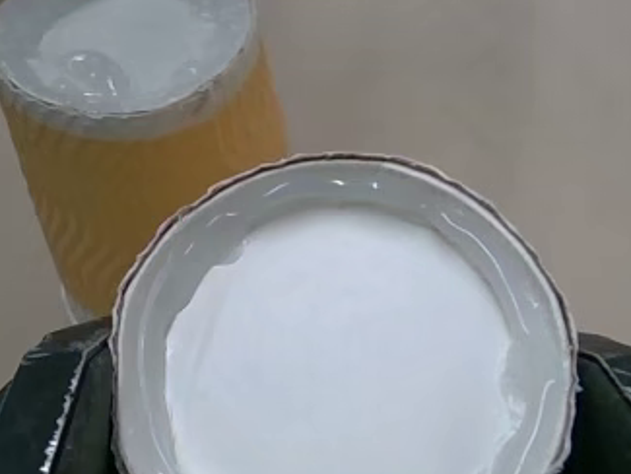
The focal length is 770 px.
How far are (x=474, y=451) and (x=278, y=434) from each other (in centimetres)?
2.1

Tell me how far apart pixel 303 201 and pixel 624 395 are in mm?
43

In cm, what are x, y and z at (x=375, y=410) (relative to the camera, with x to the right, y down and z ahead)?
(0.7, 1.9, 8.3)

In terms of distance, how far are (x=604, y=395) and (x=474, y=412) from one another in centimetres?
1.3

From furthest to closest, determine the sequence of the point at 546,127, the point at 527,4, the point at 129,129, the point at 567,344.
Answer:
the point at 527,4
the point at 546,127
the point at 129,129
the point at 567,344

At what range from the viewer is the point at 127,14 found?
15.0cm

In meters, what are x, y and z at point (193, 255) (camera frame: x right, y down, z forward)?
(-0.015, 0.002, 0.094)

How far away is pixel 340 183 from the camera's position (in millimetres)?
97

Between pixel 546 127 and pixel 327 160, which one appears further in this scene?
pixel 546 127

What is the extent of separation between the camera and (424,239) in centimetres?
9.4

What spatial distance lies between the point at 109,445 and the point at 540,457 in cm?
4.5

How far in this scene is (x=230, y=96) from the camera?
0.466ft

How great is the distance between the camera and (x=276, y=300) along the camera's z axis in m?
0.092

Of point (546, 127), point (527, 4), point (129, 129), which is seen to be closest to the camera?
point (129, 129)

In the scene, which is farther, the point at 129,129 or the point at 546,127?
the point at 546,127

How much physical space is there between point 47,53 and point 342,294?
0.084 m

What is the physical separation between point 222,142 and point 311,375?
7.0cm

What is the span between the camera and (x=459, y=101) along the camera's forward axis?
25.0cm

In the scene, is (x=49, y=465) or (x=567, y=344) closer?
(x=49, y=465)

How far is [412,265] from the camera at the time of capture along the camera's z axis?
0.093 m

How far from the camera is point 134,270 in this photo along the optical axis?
0.302 ft

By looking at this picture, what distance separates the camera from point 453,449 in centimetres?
7.9

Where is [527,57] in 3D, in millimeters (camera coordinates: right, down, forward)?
(69, -59, 263)
